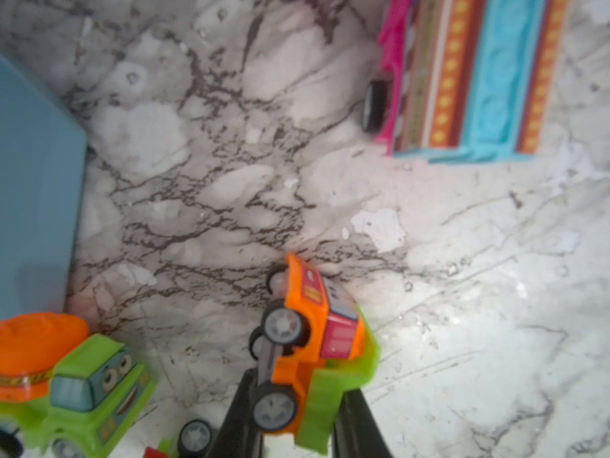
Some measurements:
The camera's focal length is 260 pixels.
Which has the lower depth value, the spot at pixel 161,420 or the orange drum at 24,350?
orange drum at 24,350

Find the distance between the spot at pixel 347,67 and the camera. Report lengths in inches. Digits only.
3.1

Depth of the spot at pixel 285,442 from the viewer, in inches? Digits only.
4.1

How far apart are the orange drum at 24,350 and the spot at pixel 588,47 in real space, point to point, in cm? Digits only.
18.8

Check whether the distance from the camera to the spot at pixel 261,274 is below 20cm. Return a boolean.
True

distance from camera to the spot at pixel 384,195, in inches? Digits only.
3.4

